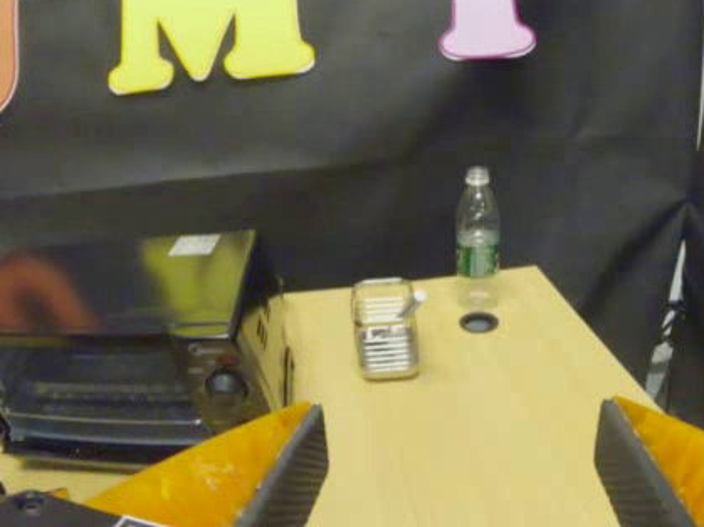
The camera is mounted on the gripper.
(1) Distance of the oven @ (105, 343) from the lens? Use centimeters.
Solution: I'd say 41.7 centimeters.
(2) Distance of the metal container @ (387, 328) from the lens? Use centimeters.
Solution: I'd say 61.5 centimeters.
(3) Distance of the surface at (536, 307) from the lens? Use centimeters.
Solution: I'd say 69.4 centimeters.
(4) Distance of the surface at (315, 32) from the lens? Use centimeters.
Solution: I'd say 80.2 centimeters.
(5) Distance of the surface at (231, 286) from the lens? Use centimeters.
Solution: I'd say 49.0 centimeters.
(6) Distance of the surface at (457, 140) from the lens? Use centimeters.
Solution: I'd say 87.2 centimeters.
